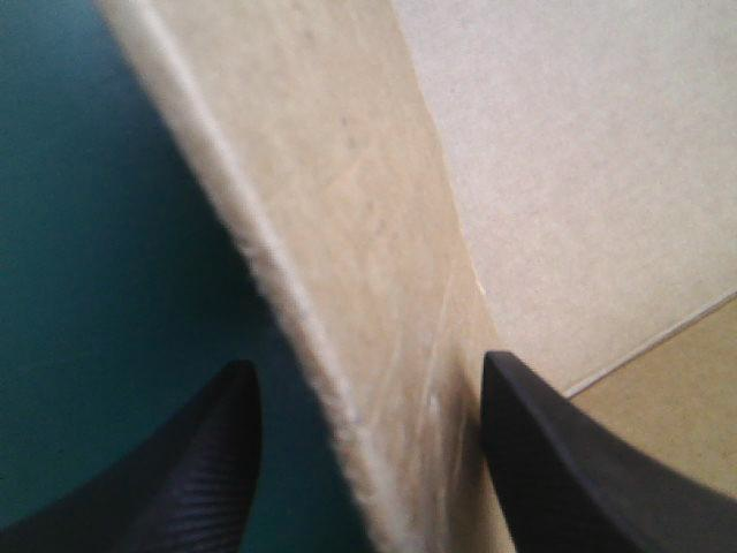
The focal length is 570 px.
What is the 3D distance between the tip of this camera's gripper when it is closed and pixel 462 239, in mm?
71

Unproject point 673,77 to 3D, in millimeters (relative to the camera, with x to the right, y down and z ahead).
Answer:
(101, -56, 188)

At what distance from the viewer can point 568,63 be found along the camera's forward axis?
17.8 cm

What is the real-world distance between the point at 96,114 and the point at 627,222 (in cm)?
16.8

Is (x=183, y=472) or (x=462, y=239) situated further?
(x=462, y=239)

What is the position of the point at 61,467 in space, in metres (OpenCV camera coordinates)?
(-0.088, 0.064, 0.168)

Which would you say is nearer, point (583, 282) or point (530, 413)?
point (530, 413)

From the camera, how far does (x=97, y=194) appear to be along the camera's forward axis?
15.4 cm

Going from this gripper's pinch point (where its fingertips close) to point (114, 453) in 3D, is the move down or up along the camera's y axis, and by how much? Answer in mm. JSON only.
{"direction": "down", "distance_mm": 30}

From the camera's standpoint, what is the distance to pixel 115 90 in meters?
0.149

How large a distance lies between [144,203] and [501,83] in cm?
11.0

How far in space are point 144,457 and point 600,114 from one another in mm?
166

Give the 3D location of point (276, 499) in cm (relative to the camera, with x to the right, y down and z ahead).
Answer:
(-2.8, 8.2, 18.8)

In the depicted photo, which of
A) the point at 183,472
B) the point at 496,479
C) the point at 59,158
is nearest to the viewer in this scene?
the point at 183,472

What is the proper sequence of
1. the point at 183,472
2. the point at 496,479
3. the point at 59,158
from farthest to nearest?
the point at 59,158 > the point at 496,479 > the point at 183,472

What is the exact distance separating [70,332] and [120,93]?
0.067 m

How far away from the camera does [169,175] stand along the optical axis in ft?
0.515

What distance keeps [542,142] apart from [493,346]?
6.7cm

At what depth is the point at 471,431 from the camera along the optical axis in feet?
0.412

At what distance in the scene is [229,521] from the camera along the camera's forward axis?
3.81 inches

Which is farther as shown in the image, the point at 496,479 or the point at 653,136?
the point at 653,136

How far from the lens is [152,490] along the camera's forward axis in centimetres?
7.2

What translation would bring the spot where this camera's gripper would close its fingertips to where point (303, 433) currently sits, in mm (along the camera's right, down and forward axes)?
(-21, 29, 65)

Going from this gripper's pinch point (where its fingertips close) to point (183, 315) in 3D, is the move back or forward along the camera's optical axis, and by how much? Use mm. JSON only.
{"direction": "forward", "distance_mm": 47}

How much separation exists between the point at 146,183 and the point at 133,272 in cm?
2.5

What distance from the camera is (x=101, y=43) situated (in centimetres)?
14.6

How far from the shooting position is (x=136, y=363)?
0.167 metres
